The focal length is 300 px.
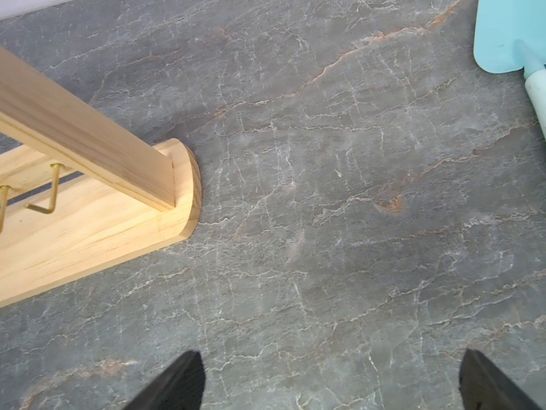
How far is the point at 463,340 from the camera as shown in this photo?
0.543ft

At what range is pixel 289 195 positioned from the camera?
24.1cm

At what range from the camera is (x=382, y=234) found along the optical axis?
0.668ft

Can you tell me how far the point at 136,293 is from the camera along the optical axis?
26.8 centimetres

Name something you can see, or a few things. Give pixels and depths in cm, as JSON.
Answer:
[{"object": "blue spatula", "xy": [545, 80], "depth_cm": 17.3}]

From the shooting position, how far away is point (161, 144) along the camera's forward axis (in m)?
0.291

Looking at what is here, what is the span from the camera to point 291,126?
0.261 metres

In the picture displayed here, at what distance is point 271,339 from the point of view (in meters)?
0.213

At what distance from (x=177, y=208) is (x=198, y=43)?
7.18 inches

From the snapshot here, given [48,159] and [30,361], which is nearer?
[48,159]

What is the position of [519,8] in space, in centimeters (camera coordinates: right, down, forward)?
(18.8, -14.1, 19.5)

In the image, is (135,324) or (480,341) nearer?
(480,341)

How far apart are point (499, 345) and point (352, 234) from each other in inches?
4.33

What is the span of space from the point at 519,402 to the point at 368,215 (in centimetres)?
15.5

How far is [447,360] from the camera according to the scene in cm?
16.6

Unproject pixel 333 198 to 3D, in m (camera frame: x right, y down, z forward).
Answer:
(0.049, -0.005, 0.226)

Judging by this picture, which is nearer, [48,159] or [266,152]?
[48,159]

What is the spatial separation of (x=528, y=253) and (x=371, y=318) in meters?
0.108
